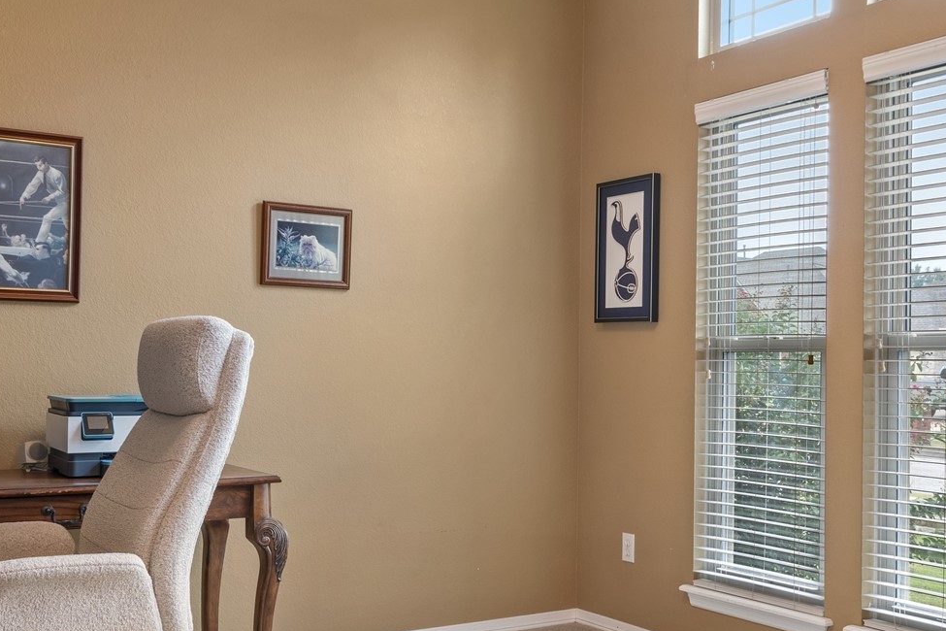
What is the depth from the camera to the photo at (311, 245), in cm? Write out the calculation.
Opposite edges: (260, 245), (350, 245)
Real size across the view ≈ 33.4 cm
Size in pixels = 350 - 260 = 90 px
Focal length ≈ 1040 px
Distance = focal length × real size / size in pixels = 1040 × 33.4 / 90 = 386.0 cm
